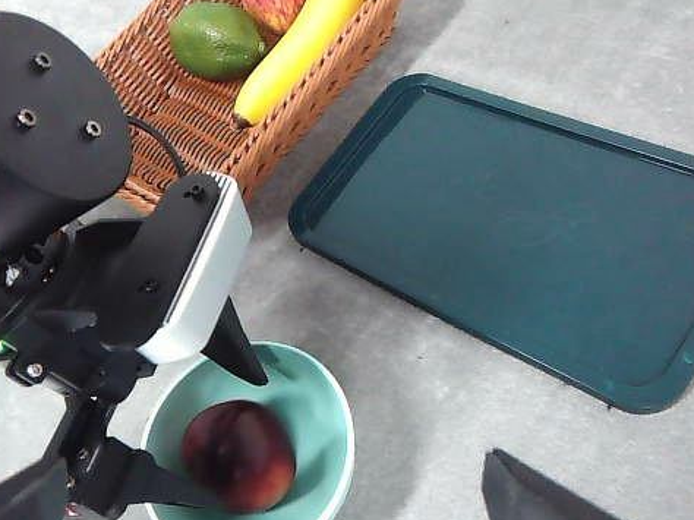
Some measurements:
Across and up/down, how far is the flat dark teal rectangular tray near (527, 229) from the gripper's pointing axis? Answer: right by 15.6 cm, down by 2.7 cm
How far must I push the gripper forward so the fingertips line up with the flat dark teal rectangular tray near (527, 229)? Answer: about 29.7 cm
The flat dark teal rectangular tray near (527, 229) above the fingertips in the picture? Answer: yes
